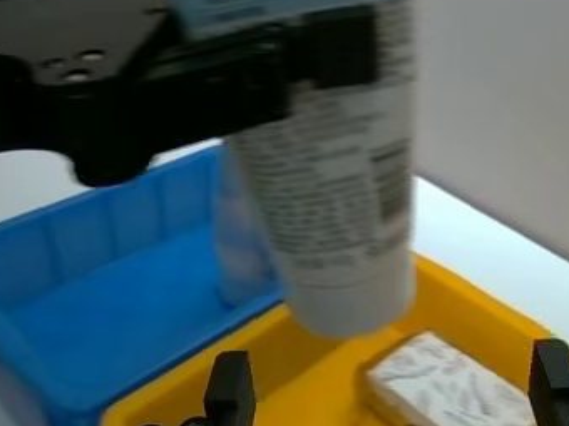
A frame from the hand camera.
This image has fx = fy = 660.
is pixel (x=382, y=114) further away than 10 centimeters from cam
Yes
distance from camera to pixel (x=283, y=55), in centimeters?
Approx. 16.1 centimeters
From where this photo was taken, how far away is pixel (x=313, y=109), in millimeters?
Approx. 180 millimeters
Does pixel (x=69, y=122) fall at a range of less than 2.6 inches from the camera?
No
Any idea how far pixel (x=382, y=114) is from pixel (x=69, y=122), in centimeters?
Approx. 8.1 centimeters
